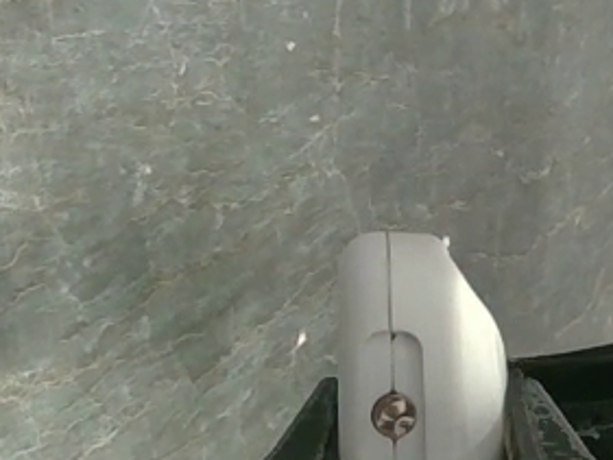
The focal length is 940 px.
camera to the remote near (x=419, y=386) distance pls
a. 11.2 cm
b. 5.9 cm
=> a
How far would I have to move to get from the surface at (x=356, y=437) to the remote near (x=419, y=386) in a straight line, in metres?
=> 0.010 m.
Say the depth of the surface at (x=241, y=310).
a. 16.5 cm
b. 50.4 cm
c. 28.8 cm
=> c
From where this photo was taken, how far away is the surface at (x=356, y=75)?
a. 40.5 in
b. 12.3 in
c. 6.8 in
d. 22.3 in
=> b
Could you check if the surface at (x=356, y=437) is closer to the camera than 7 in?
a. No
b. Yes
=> b
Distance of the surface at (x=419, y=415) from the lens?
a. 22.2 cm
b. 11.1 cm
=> b
